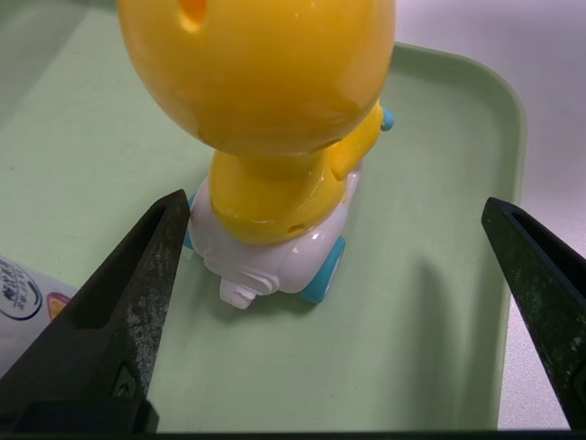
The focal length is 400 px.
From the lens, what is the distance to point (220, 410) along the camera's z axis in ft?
0.438

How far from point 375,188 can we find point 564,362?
3.86 inches

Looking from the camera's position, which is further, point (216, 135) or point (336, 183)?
point (336, 183)

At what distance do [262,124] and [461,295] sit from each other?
4.59 inches

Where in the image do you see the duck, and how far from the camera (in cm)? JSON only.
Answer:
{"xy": [264, 123], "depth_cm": 6.2}

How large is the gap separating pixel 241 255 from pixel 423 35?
0.160 meters

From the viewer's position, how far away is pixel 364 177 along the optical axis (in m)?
0.168

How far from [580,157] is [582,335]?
128 mm

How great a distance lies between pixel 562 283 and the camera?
0.269ft

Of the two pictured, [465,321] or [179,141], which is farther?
[179,141]

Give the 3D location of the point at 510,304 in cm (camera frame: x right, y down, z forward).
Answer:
(8.0, 3.1, 14.1)

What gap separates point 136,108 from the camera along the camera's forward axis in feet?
0.617

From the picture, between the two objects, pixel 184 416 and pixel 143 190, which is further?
pixel 143 190

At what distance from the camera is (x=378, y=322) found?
14.3 centimetres

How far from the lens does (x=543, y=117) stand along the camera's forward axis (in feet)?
0.588

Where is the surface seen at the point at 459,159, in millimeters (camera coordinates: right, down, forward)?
(73, -27, 170)

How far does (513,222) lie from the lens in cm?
10.4

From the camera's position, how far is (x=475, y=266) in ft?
0.493
